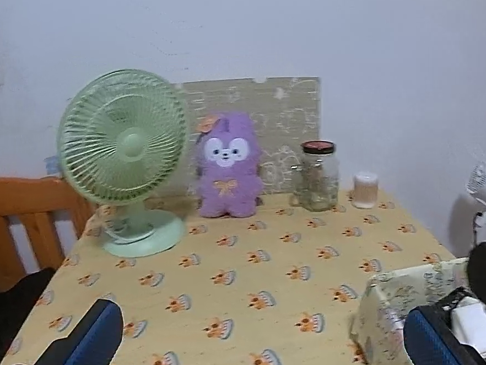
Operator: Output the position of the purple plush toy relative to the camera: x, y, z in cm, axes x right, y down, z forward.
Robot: (-6.9, -11.2, 70.1)
